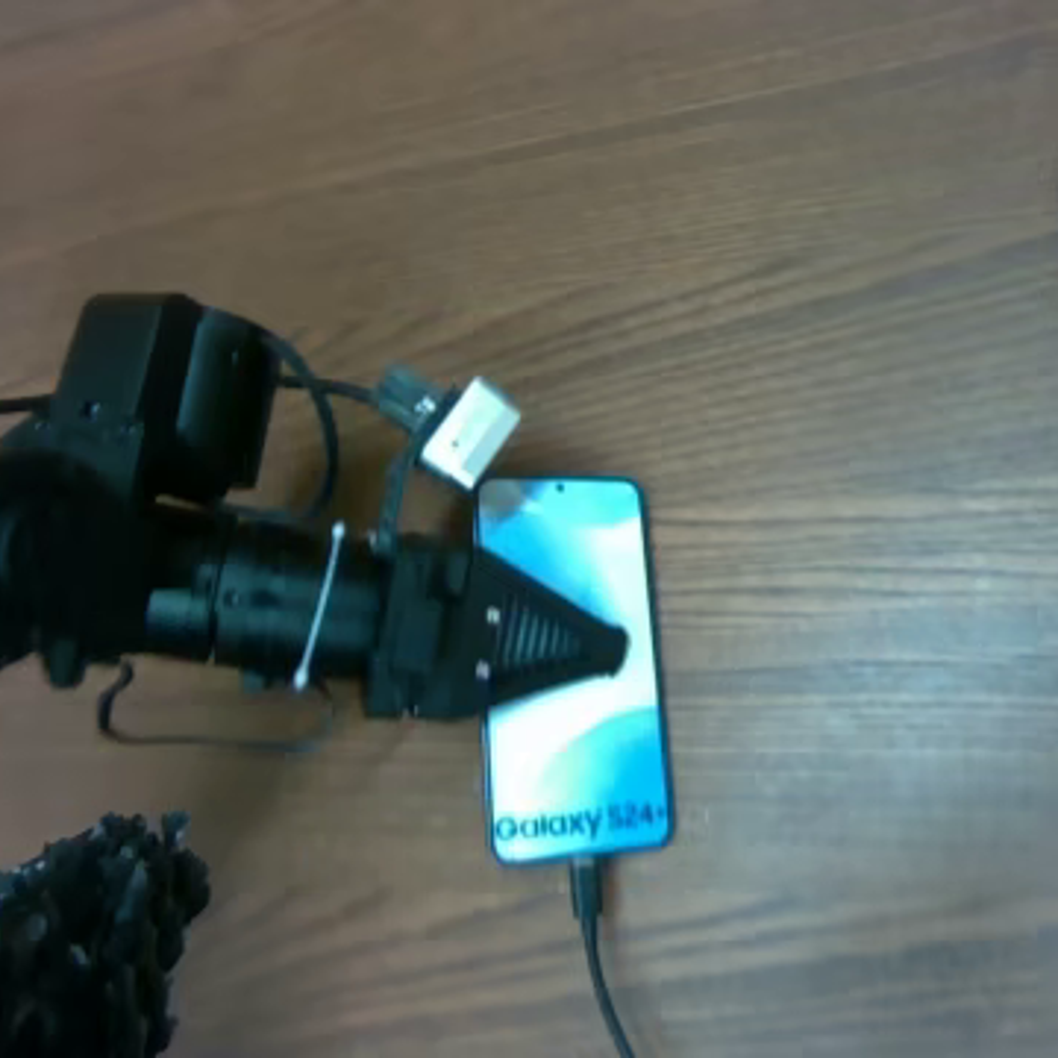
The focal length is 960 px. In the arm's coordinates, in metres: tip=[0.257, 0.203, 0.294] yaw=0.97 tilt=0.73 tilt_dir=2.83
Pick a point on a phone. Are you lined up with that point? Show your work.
Phone: at (580, 783)
Going straight down, the gripper lands at: (842, 805)
Offset right in the picture ≈ -0.101 m
Offset up in the picture ≈ 0.008 m
Picture right, in the arm's axes = (cos(yaw), sin(yaw)) = (cos(0.97), sin(0.97)) = (0.565, 0.825)
Picture up, in the arm's axes = (-sin(yaw), cos(yaw)) = (-0.825, 0.565)
Move = offset right * picture right + offset up * picture up = -0.101 * (0.565, 0.825) + 0.008 * (-0.825, 0.565) = (-0.064, -0.079) m
Target = tip + move = (0.257, 0.203) + (-0.064, -0.079) = (0.193, 0.124) m
Length of the move = sqrt((-0.064)^2 + (-0.079)^2) = 0.102 m
Lined up (within 0.02 m)? 0.102 >= 0.02, so no
